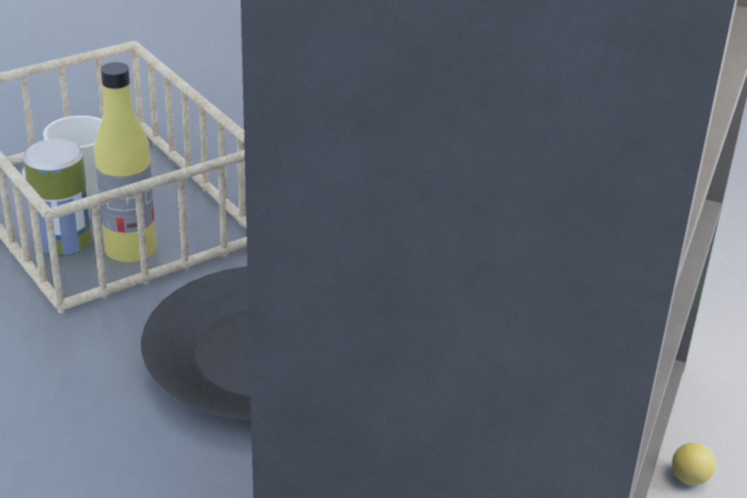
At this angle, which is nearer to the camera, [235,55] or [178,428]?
[178,428]

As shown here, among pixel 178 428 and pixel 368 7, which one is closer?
pixel 368 7

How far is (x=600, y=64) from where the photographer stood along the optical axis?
679 mm

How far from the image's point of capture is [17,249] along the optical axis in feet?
4.692

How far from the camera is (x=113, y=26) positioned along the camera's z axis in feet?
6.442

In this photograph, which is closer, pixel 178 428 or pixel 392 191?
pixel 392 191

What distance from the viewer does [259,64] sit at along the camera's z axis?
76.1 cm

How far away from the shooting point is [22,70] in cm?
154.5

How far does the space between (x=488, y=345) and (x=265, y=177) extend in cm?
18.0

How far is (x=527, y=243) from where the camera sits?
2.482 ft

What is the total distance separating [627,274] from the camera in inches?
29.20

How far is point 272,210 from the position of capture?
81.7 cm

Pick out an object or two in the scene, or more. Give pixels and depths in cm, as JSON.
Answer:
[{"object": "can", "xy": [57, 187], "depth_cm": 138.9}]

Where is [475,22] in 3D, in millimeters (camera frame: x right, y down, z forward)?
(56, -125, 693)

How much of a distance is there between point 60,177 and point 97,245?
0.100m

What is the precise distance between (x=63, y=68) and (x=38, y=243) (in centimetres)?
31.8

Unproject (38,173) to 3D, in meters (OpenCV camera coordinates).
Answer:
(-0.369, -0.083, 1.379)

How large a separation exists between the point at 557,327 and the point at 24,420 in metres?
0.639
